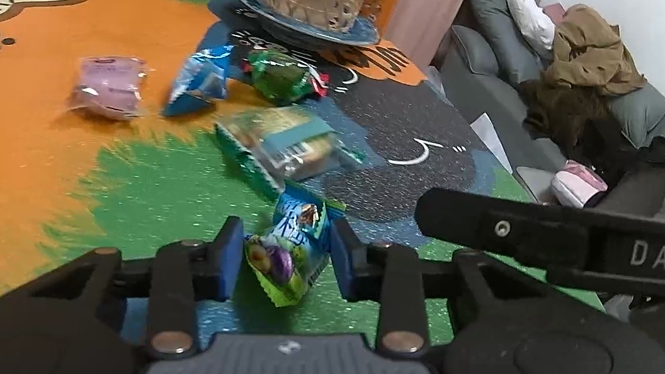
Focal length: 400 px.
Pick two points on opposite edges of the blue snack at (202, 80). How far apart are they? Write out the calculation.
True size ~ 3.2 cm
Edges: (175, 77), (225, 84)
Size in the image = sqrt((225 - 175)**2 + (84 - 77)**2) = 50 px
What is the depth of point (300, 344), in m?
0.060
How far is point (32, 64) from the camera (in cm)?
23.6
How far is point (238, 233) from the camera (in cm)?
12.7
